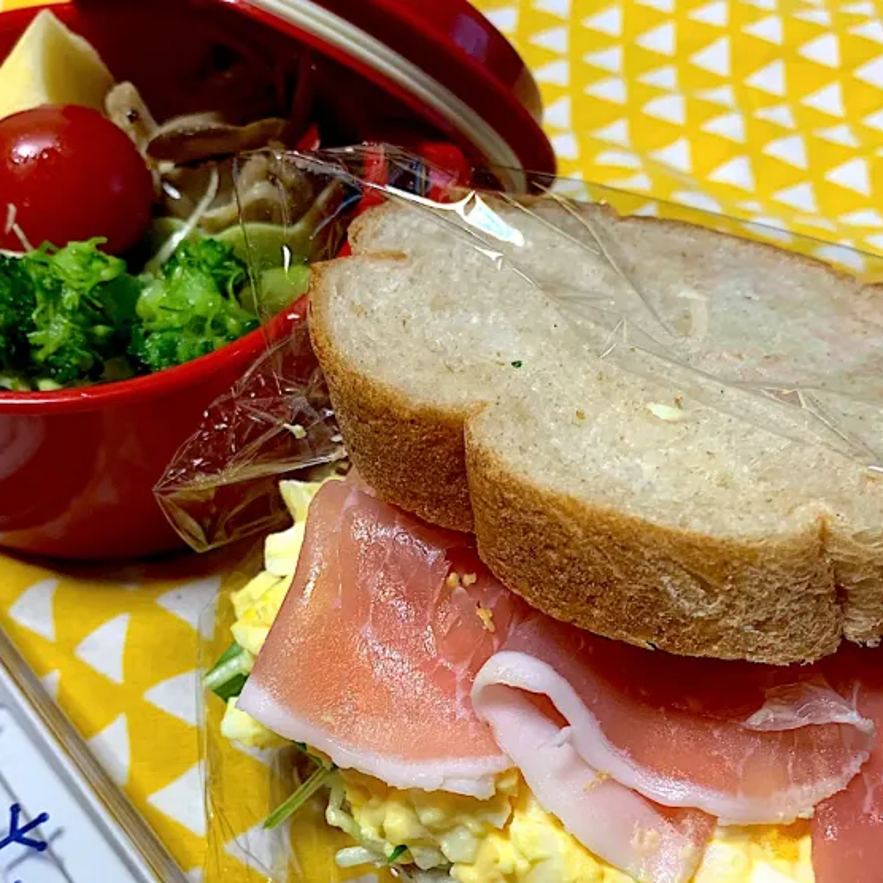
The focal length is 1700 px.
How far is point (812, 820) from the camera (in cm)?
22.0
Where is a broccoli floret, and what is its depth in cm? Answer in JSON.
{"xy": [35, 310], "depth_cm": 27.1}
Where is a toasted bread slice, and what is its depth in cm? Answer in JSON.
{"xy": [737, 442], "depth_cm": 22.8}
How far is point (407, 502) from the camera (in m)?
0.244
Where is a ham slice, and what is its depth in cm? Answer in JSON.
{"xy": [685, 723], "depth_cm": 22.8}
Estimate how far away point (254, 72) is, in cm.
30.7
